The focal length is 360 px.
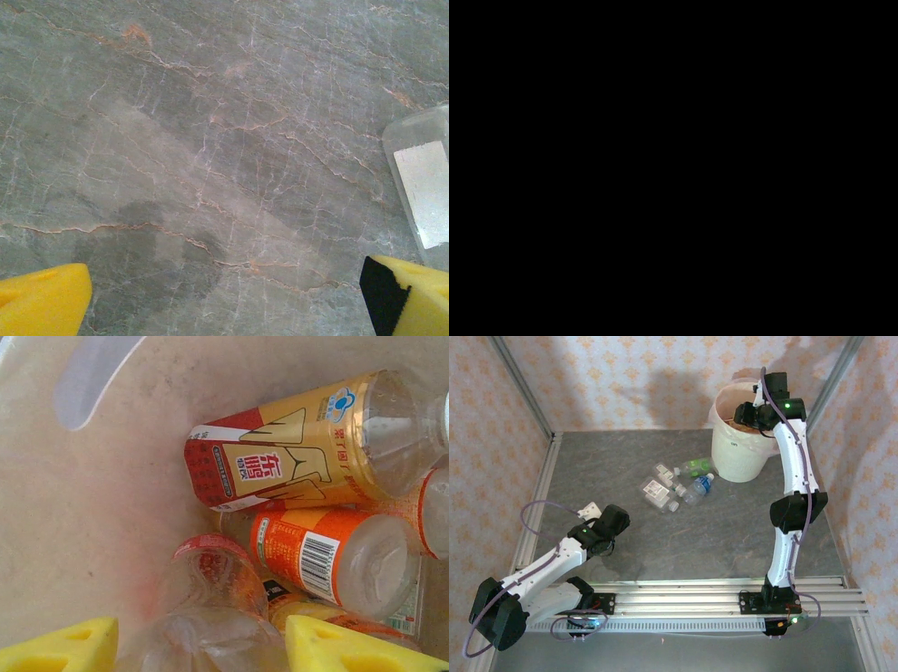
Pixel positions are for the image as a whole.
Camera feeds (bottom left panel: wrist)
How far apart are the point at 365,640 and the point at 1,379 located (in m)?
0.152

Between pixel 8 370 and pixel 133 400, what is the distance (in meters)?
0.078

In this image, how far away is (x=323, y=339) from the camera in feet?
0.764

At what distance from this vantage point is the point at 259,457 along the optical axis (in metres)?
0.207

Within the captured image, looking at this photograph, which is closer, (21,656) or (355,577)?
(21,656)

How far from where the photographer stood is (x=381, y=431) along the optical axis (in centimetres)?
16.8

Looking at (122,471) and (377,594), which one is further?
(122,471)

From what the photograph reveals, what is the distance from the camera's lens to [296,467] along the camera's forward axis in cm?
19.5

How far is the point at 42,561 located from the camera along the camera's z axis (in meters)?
0.145

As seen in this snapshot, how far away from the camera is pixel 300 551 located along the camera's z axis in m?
0.202

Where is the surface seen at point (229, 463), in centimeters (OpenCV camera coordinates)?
(0.3, -2.5, 22.2)

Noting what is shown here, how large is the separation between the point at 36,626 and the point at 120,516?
3.40 inches

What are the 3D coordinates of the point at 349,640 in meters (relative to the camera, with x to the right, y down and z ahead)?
(0.026, 0.029, 0.077)

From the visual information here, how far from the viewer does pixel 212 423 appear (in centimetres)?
24.3

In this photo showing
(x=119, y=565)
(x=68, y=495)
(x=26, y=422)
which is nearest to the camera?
(x=26, y=422)

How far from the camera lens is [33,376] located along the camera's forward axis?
0.472 ft

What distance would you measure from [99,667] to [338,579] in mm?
138
